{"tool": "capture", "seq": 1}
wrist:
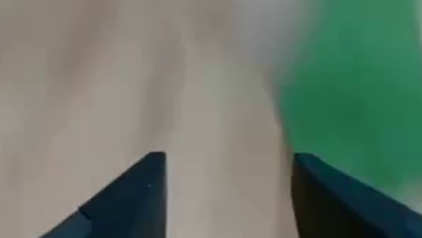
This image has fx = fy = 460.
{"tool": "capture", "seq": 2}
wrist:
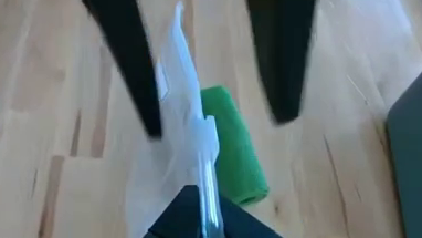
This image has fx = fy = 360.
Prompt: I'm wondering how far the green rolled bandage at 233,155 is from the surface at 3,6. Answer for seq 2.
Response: It's about 11.2 inches.

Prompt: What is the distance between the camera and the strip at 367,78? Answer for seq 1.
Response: The camera is 11.6 inches from the strip at 367,78.

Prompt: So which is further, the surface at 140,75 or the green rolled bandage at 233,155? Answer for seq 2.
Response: The green rolled bandage at 233,155 is further.

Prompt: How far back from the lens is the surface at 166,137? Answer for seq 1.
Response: Its depth is about 11.3 inches.

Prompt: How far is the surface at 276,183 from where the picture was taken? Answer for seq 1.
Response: Approximately 10.5 inches.

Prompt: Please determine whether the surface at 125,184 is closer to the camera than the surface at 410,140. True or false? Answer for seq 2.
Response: True.

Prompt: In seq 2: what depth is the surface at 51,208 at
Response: The surface at 51,208 sits about 10.3 inches away.

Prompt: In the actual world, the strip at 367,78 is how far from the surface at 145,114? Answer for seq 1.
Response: Approximately 5.7 inches.

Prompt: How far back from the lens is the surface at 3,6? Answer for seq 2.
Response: The surface at 3,6 sits about 14.0 inches away.

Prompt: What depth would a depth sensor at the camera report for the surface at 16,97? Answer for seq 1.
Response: Approximately 12.2 inches.

